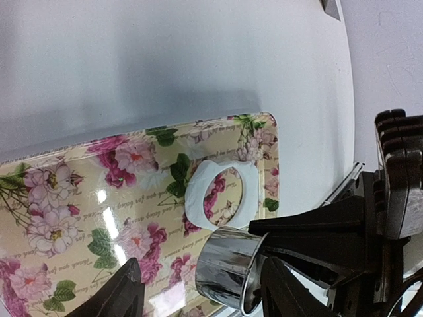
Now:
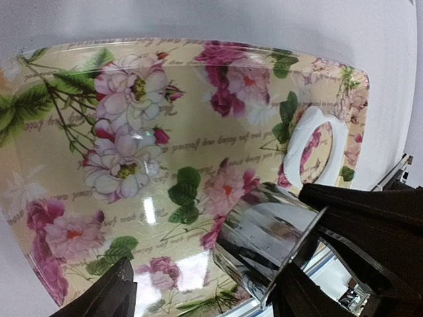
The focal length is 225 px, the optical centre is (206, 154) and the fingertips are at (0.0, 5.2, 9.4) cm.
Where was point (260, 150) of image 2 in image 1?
[158, 207]
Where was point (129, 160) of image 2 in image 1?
[56, 228]
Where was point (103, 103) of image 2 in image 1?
[31, 192]
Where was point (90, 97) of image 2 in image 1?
[22, 190]
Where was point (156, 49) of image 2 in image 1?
[55, 155]
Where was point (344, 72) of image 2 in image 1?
[240, 120]
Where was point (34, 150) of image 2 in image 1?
out of view
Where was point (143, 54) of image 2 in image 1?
[47, 159]
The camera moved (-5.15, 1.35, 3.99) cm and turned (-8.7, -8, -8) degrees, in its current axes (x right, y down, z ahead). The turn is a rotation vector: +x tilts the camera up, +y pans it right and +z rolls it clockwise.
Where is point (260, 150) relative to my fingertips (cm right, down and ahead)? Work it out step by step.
In image 1: (158, 207)
Lens distortion: small
Without the rotation = (158, 207) rotated by (8.7, 8, 8) degrees = (186, 167)
Shift in x = 186 − 260 = -74 px
Pixels from centre = 186 − 206 = -20 px
Depth = (focal length × move right − pixels from centre × move ahead) / shift = (225 × (-5.15) − (-20) × 3.99) / (-74) = (-1158.75 − (-79.8)) / (-74) = -1078.95 / (-74) = 14.6 cm
Right of the camera = (x − centre x) × depth / focal length = (260 − 206) × 14.6 / 225 = 3.5 cm
Down from the camera = (y − centre y) × depth / focal length = (150 − 154) × 14.6 / 225 = -0.3 cm
Offset = (right, down, depth) − fingertips = (3.5, -0.3, 14.6) − (0.0, 5.2, 9.4) = (3.5, -5.5, 5.2) cm
Is that point where the fingertips would close? no
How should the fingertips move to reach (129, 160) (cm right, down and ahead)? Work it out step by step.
In image 1: (56, 228)
Lens distortion: too large to triangulate
Depth ≈ 10.1 cm
Right of the camera = (x − centre x) × depth / focal length = (129 − 206) × 10.1 / 225 = -3.5 cm
Down from the camera = (y − centre y) × depth / focal length = (160 − 154) × 10.1 / 225 = 0.3 cm
Offset = (right, down, depth) − fingertips = (-3.5, 0.3, 10.1) − (0.0, 5.2, 9.4) = (-3.5, -4.9, 0.7) cm
Is that point where the fingertips would close? no
